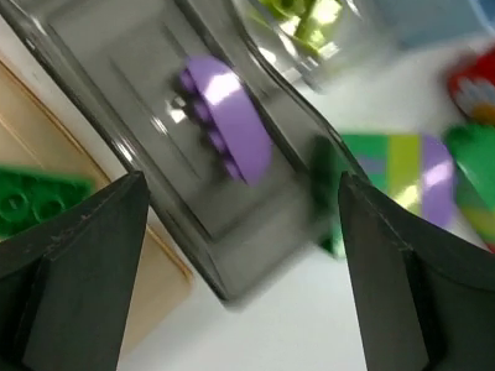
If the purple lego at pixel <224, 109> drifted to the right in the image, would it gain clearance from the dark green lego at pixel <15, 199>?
Yes
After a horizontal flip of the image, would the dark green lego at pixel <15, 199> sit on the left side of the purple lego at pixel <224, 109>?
No
